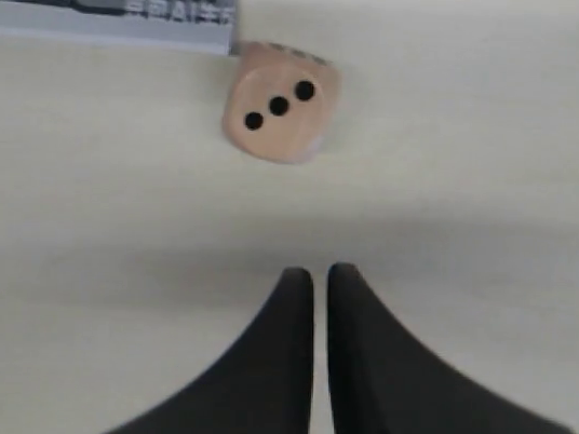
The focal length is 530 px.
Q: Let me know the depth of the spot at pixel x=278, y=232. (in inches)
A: about 7.3 inches
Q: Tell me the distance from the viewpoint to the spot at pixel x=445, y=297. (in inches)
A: about 7.6 inches
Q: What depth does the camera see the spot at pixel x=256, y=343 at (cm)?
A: about 8.5 centimeters
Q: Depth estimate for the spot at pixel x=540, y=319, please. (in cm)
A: about 19.6 centimeters
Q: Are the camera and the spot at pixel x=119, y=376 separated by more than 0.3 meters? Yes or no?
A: no
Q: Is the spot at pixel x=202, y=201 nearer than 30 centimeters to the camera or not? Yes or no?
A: yes
